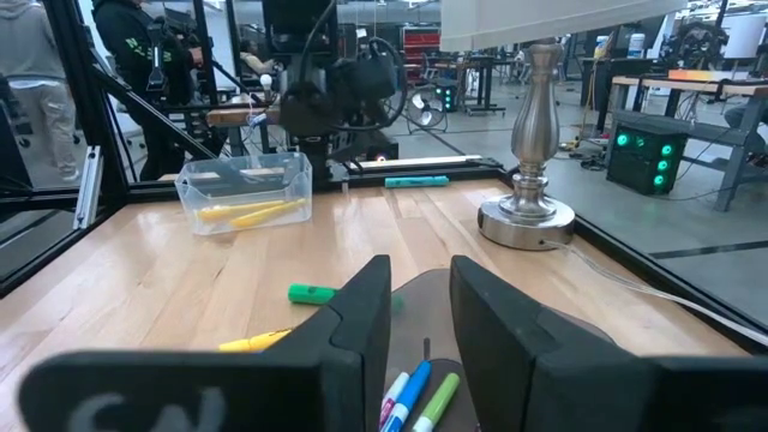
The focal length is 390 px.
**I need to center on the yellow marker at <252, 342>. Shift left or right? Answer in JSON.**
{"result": "left"}

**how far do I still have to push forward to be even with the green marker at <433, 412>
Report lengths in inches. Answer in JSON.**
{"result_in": 4.4}

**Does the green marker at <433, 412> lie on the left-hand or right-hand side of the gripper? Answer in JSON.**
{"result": "right"}

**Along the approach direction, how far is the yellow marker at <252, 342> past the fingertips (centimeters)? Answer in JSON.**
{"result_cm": 18.3}

